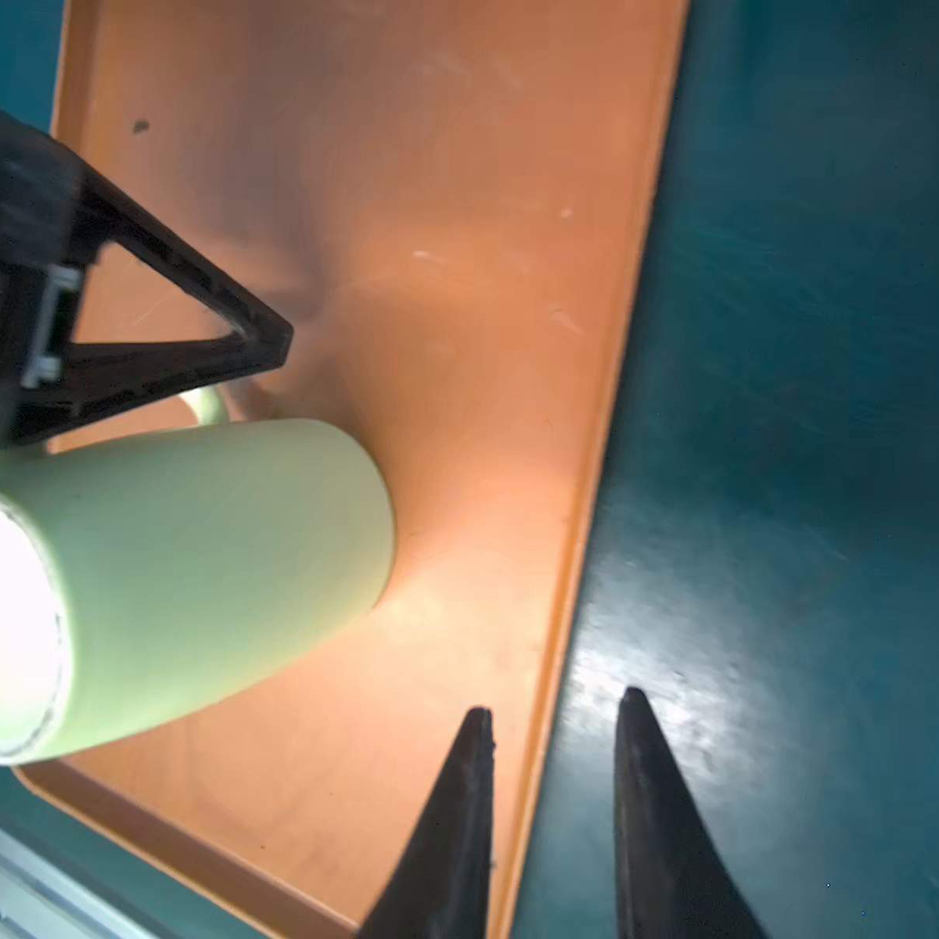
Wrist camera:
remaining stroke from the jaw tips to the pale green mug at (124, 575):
1.3 inches
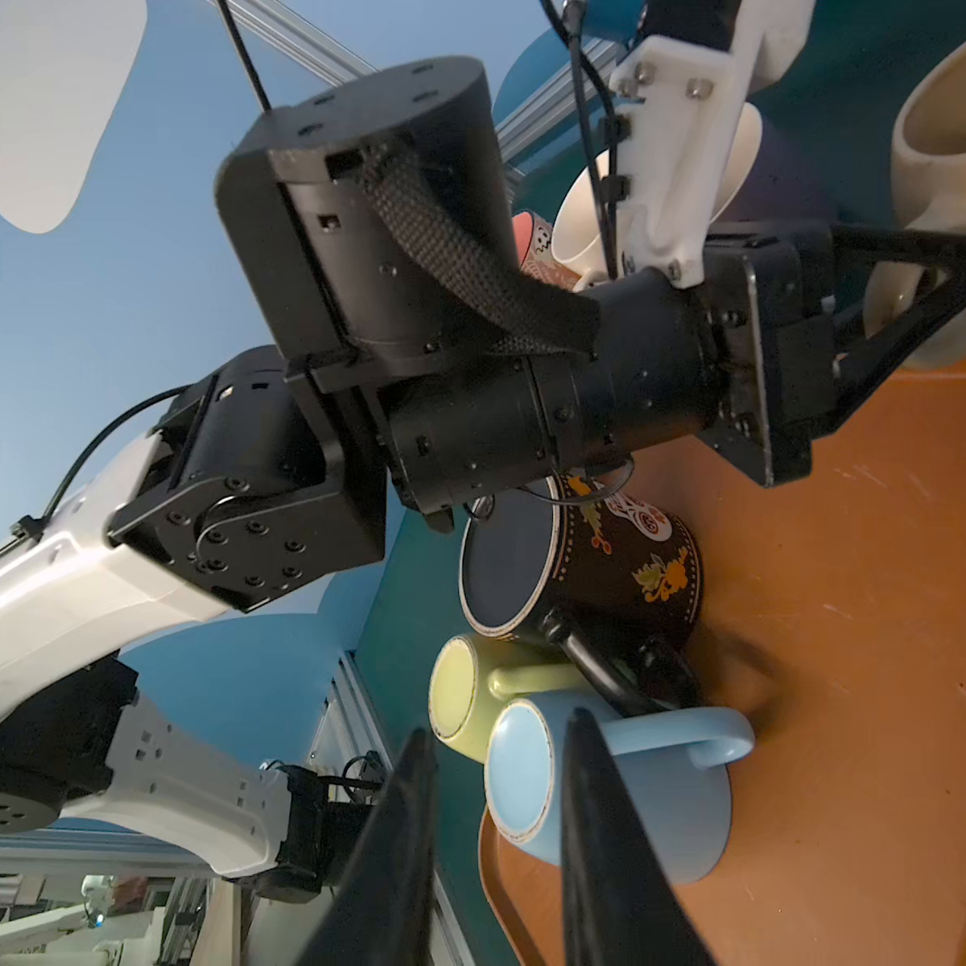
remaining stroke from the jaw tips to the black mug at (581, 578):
6.6 inches
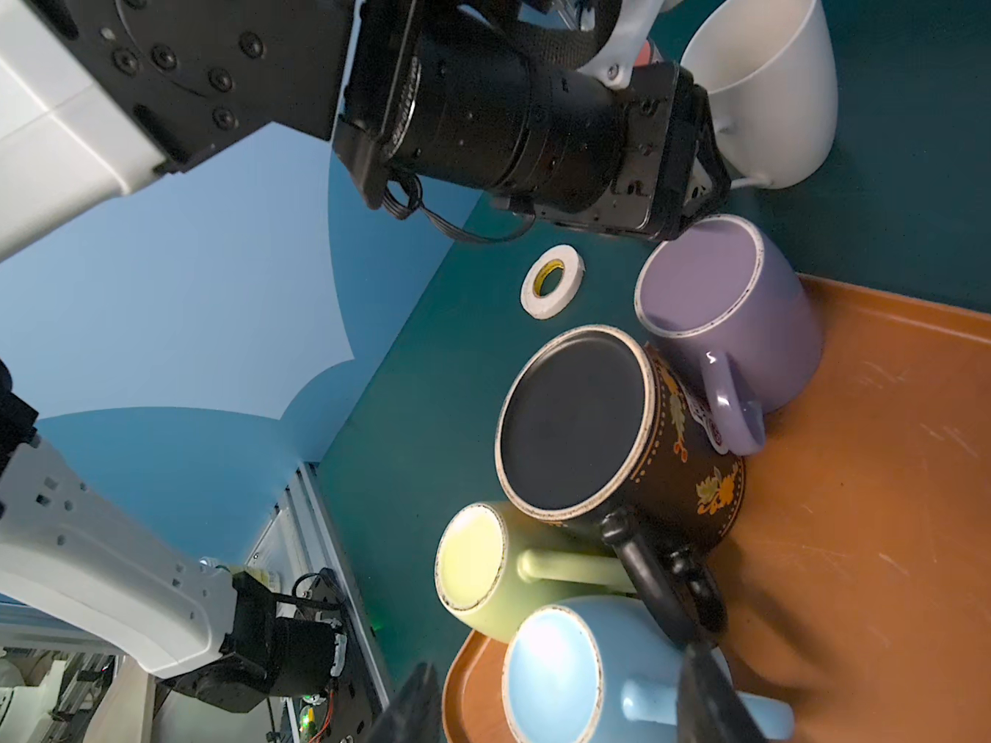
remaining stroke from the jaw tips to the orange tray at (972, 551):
4.4 inches
